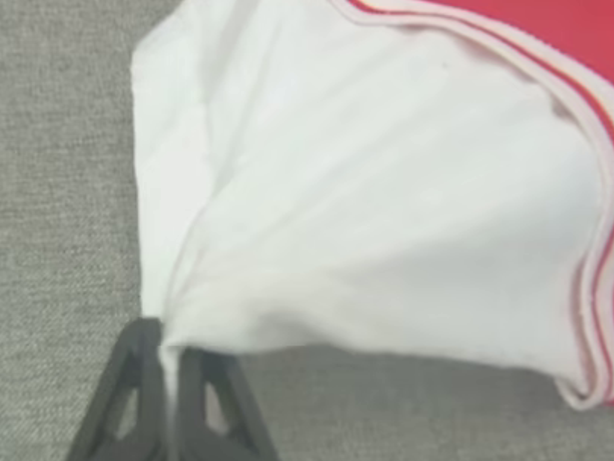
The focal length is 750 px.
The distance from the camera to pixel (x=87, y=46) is 206 mm.
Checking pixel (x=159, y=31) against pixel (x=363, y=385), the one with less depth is pixel (x=363, y=385).
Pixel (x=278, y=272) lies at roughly 130 mm from the camera.
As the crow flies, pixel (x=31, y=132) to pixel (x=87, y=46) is 35 mm.
